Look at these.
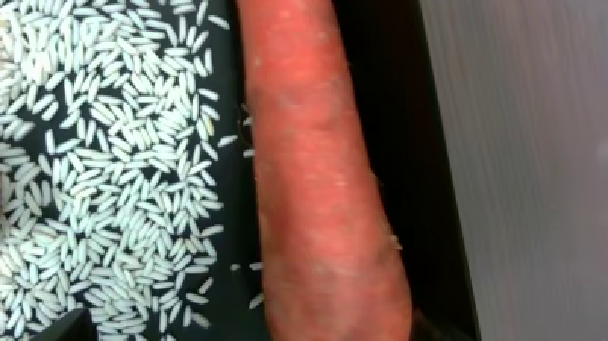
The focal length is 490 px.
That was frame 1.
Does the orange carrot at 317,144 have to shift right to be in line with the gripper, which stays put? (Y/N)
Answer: N
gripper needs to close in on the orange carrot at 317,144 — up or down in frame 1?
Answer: up
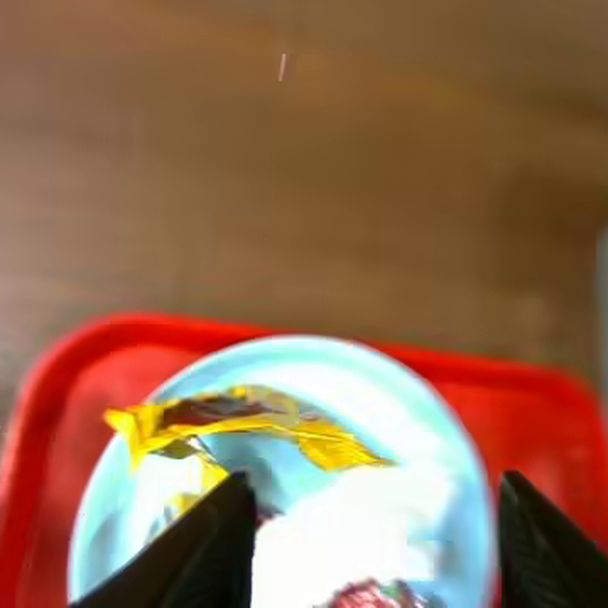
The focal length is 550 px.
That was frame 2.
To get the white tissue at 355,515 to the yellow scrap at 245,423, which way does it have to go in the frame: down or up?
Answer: up
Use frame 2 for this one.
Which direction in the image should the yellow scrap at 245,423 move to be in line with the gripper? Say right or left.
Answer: right
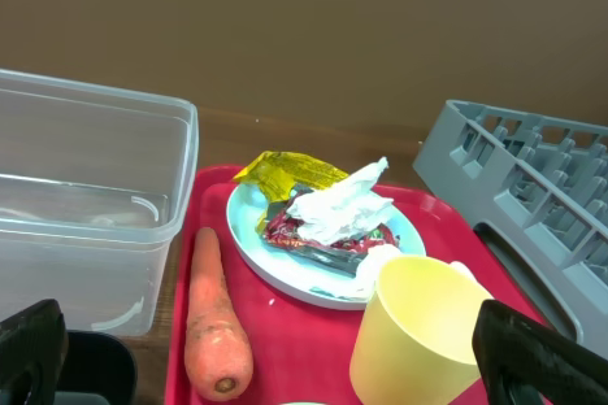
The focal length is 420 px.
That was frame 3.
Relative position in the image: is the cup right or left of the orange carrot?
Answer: right
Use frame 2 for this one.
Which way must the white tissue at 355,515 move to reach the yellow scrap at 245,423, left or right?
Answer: left
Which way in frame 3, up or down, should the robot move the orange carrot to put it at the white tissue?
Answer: up
